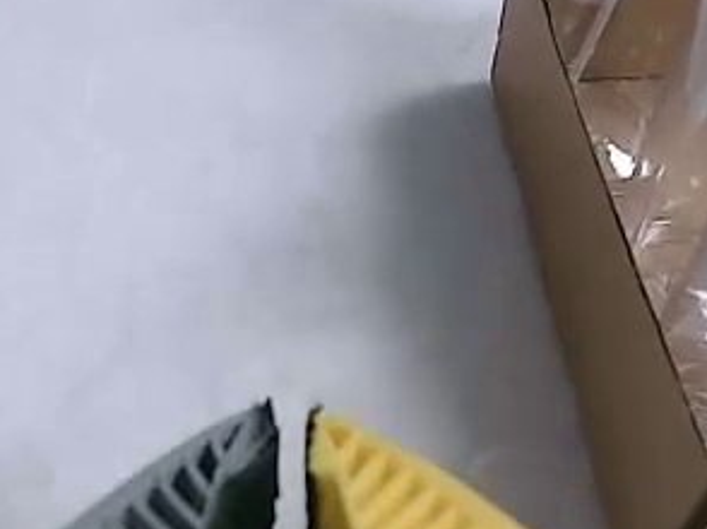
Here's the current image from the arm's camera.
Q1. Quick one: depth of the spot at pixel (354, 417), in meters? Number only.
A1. 0.230

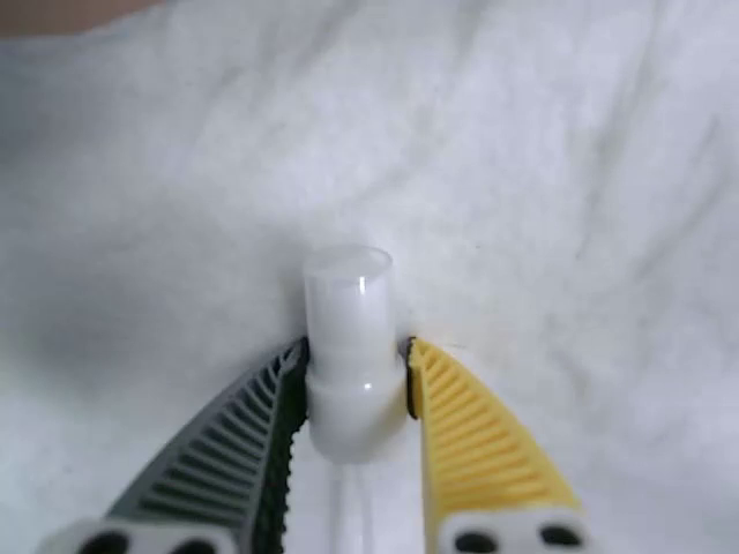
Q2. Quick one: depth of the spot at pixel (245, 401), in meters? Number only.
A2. 0.106

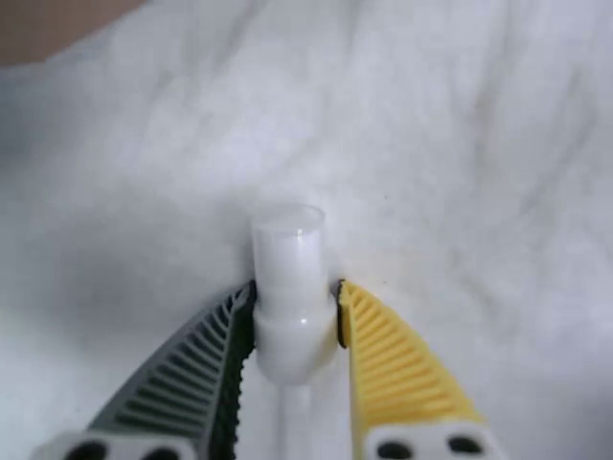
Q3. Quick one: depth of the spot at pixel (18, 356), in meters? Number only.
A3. 0.151

